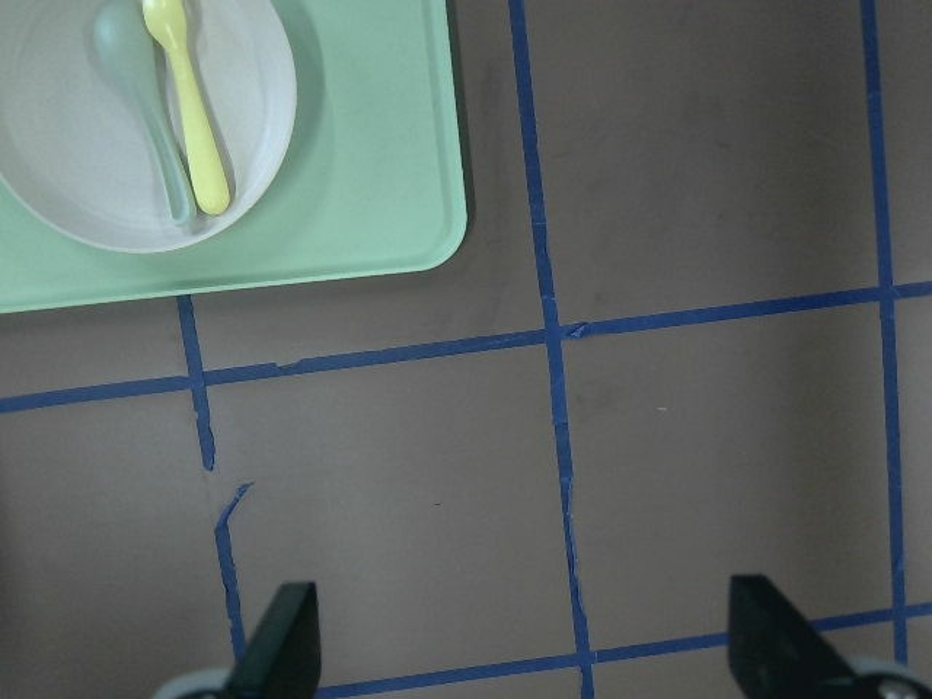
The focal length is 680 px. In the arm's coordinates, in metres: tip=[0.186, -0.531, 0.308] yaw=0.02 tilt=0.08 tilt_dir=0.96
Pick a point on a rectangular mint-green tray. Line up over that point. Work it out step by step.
Rectangular mint-green tray: pixel (364, 200)
Spot straight below the gripper: (470, 415)
Gap right in the picture ≈ -0.068 m
Gap up in the picture ≈ 0.147 m
Picture right, in the arm's axes = (cos(yaw), sin(yaw)) = (cos(0.02), sin(0.02)) = (1.000, 0.020)
Picture up, in the arm's axes = (-sin(yaw), cos(yaw)) = (-0.020, 1.000)
Move = gap right · picture right + gap up · picture up = -0.068 · (1.000, 0.020) + 0.147 · (-0.020, 1.000) = (-0.071, 0.146) m
Goal = tip + move = (0.186, -0.531) + (-0.071, 0.146) = (0.115, -0.385) m
Length of the move = √((-0.071)² + 0.146²) = 0.162 m
Lined up before the move (within 0.02 m)? 0.162 ≥ 0.02, so no
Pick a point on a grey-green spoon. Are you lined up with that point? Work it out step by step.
Grey-green spoon: pixel (124, 44)
Spot straight below the gripper: (470, 415)
Gap right in the picture ≈ -0.213 m
Gap up in the picture ≈ 0.243 m
Picture right, in the arm's axes = (cos(yaw), sin(yaw)) = (cos(0.02), sin(0.02)) = (1.000, 0.020)
Picture up, in the arm's axes = (-sin(yaw), cos(yaw)) = (-0.020, 1.000)
Move = gap right · picture right + gap up · picture up = -0.213 · (1.000, 0.020) + 0.243 · (-0.020, 1.000) = (-0.218, 0.239) m
Goal = tip + move = (0.186, -0.531) + (-0.218, 0.239) = (-0.032, -0.292) m
Length of the move = √((-0.218)² + 0.239²) = 0.323 m
Lined up (within 0.02 m)? 0.323 ≥ 0.02, so no
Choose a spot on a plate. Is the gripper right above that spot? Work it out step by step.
Plate: pixel (79, 163)
Spot straight below the gripper: (470, 415)
Gap right in the picture ≈ -0.251 m
Gap up in the picture ≈ 0.173 m
Picture right, in the arm's axes = (cos(yaw), sin(yaw)) = (cos(0.02), sin(0.02)) = (1.000, 0.020)
Picture up, in the arm's axes = (-sin(yaw), cos(yaw)) = (-0.020, 1.000)
Move = gap right · picture right + gap up · picture up = -0.251 · (1.000, 0.020) + 0.173 · (-0.020, 1.000) = (-0.254, 0.168) m
Goal = tip + move = (0.186, -0.531) + (-0.254, 0.168) = (-0.068, -0.363) m
Length of the move = √((-0.254)² + 0.168²) = 0.305 m
Lined up (within 0.02 m)? 0.305 ≥ 0.02, so no
